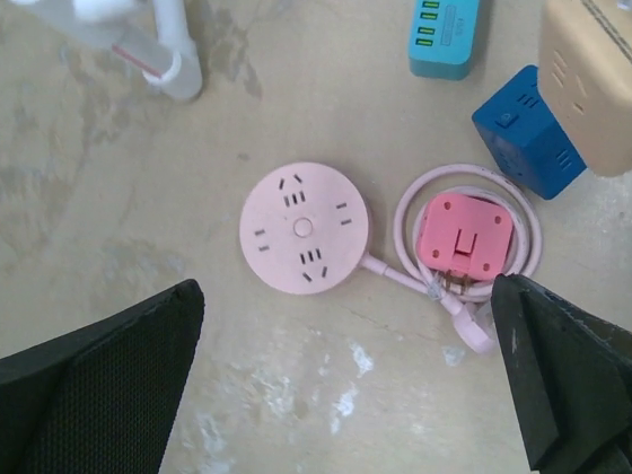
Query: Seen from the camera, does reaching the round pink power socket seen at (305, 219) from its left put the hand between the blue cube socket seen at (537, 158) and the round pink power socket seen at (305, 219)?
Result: No.
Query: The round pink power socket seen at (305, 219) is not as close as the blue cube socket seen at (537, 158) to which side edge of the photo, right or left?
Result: Right.
